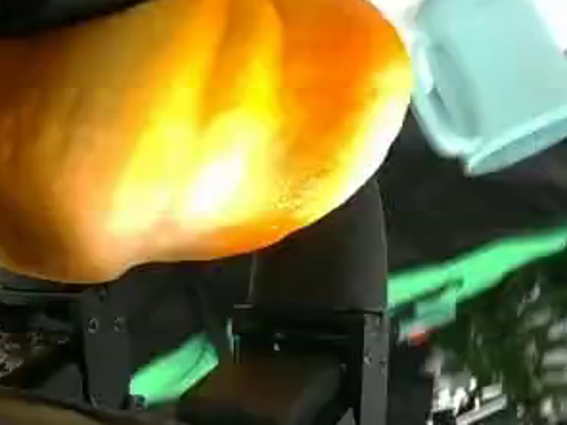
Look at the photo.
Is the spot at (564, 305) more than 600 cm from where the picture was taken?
Nope.

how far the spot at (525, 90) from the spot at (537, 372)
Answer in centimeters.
362 cm.

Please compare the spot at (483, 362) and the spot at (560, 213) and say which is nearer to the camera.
The spot at (560, 213).

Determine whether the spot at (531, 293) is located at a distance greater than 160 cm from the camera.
Yep.

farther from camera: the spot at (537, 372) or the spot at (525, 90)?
The spot at (537, 372).

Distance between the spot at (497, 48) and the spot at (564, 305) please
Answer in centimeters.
342 cm.

